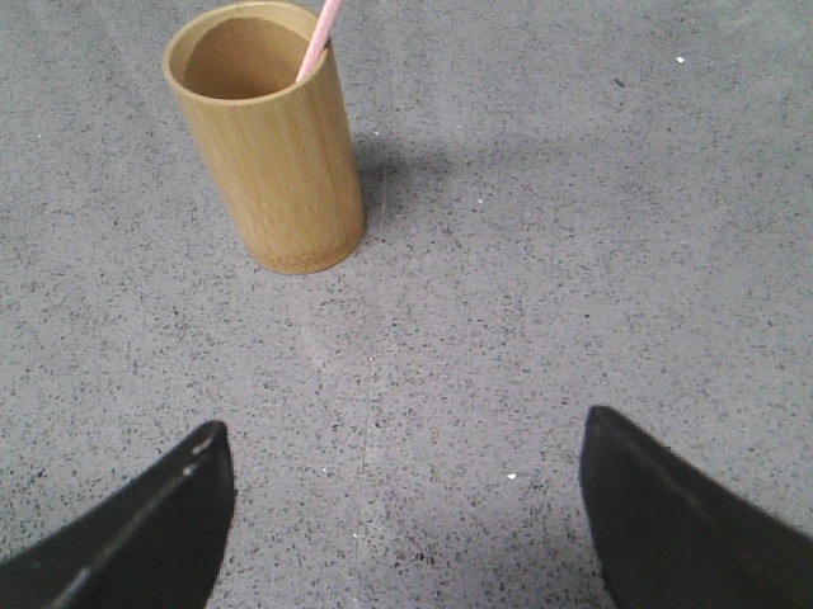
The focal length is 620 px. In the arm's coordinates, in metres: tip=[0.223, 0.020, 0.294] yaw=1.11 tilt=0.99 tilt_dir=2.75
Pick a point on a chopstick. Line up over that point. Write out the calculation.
Chopstick: at (319, 37)
Where the gripper would land: below the picture
Offset right in the picture ≈ -0.045 m
Offset up in the picture ≈ 0.217 m
Picture right, in the arm's axes = (cos(yaw), sin(yaw)) = (cos(1.11), sin(1.11)) = (0.445, 0.896)
Picture up, in the arm's axes = (-sin(yaw), cos(yaw)) = (-0.896, 0.445)
Move = offset right × picture right + offset up × picture up = -0.045 × (0.445, 0.896) + 0.217 × (-0.896, 0.445) = (-0.214, 0.056) m
New position = tip + move = (0.223, 0.020) + (-0.214, 0.056) = (0.009, 0.076) m
Length of the move = √((-0.214)² + 0.056²) = 0.221 m
Lined up before the move (within 0.02 m)? 0.221 ≥ 0.02, so no
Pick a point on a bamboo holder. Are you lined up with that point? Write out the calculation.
Bamboo holder: at (269, 146)
Where the gripper would land: below the picture
Offset right in the picture ≈ -0.075 m
Offset up in the picture ≈ 0.185 m
Picture right, in the arm's axes = (cos(yaw), sin(yaw)) = (cos(1.11), sin(1.11)) = (0.445, 0.896)
Picture up, in the arm's axes = (-sin(yaw), cos(yaw)) = (-0.896, 0.445)
Move = offset right × picture right + offset up × picture up = -0.075 × (0.445, 0.896) + 0.185 × (-0.896, 0.445) = (-0.199, 0.015) m
New position = tip + move = (0.223, 0.020) + (-0.199, 0.015) = (0.024, 0.035) m
Length of the move = √((-0.199)² + 0.015²) = 0.200 m
Lined up (within 0.02 m)? 0.200 ≥ 0.02, so no
